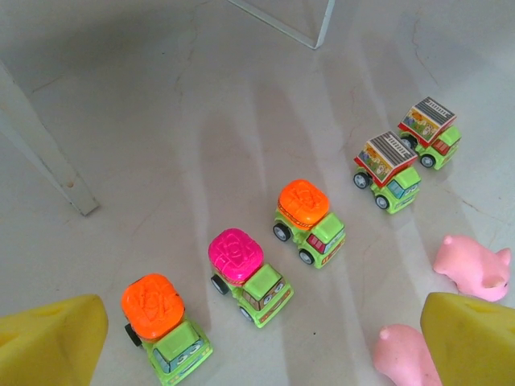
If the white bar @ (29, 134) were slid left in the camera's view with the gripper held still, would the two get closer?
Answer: no
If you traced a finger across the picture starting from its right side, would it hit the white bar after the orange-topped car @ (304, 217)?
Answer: yes
